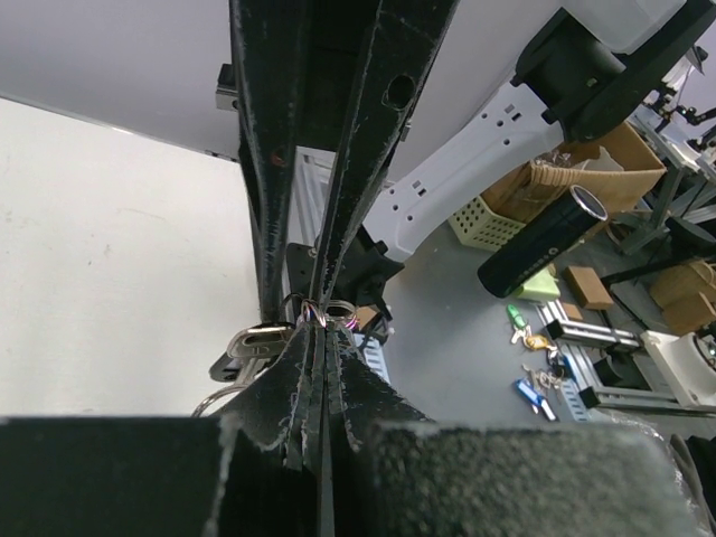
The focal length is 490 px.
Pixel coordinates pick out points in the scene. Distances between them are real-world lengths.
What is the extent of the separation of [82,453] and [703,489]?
1.132 m

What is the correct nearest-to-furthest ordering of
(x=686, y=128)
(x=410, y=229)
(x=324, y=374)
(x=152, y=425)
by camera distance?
(x=152, y=425)
(x=324, y=374)
(x=410, y=229)
(x=686, y=128)

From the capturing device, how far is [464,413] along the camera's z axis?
2.060 feet

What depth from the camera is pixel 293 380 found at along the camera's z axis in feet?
0.308

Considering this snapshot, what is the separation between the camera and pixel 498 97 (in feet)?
1.501

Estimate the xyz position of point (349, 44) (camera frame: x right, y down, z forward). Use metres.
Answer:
(-0.003, -0.066, 0.143)

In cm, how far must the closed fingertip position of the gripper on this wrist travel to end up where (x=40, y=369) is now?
35.7

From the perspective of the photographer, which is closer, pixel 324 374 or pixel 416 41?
pixel 324 374

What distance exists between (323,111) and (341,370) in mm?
89

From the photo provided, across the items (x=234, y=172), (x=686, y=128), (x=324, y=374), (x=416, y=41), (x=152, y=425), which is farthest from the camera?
(x=686, y=128)

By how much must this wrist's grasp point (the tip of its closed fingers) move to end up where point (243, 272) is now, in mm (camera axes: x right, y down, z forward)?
(-127, -15, 424)

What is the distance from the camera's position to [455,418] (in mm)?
614

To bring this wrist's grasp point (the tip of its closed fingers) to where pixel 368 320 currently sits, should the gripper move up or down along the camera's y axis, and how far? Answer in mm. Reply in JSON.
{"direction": "down", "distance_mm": 46}

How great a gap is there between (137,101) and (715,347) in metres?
1.062

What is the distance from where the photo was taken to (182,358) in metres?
0.464

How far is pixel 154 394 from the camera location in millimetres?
428

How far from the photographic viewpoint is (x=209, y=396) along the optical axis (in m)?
0.454

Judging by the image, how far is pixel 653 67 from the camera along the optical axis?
390 millimetres

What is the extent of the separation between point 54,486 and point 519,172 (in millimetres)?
779

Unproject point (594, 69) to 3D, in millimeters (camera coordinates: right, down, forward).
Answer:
(194, -163, 409)

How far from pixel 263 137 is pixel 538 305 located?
2.734ft

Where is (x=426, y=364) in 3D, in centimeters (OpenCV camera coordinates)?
(8.9, 12.6, 64.5)

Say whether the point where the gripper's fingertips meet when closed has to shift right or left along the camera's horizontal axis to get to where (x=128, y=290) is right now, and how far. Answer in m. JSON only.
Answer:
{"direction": "left", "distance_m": 0.223}

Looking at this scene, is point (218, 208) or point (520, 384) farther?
point (520, 384)

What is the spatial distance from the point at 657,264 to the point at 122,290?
363.9 cm

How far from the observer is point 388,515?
0.031 m

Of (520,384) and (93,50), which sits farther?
(520,384)
